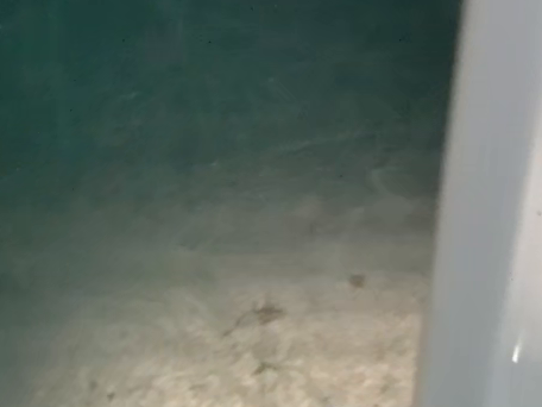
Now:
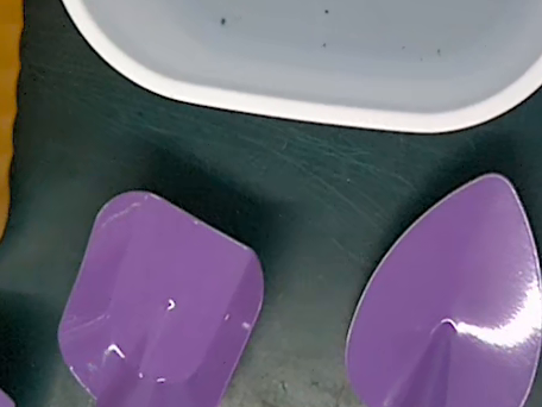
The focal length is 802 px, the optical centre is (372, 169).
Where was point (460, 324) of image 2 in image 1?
out of view
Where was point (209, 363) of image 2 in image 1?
out of view
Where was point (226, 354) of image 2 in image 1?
out of view
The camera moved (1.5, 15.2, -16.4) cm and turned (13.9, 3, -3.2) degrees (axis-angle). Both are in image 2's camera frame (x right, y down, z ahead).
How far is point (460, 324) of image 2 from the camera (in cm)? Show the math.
Match in image 1: out of view, so can't triangulate
Estimated depth ≈ 30.4 cm
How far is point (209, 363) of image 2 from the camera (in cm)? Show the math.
Match in image 1: out of view, so can't triangulate
Estimated depth ≈ 30.2 cm
